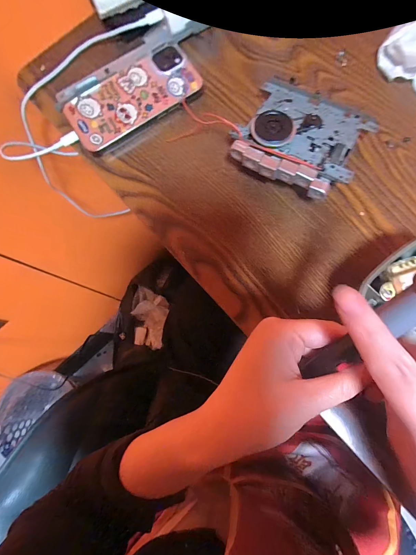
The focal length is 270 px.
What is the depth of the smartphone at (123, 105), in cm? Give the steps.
Opposite edges: (71, 128), (187, 57)
True size across the line of sight ≈ 14.4 cm
Size in the image = sqrt((187 - 71)^2 + (128 - 57)^2) = 136 px
Depth = focal length * true size / size in the image = 270 * 14.4 / 136 = 28.6 cm
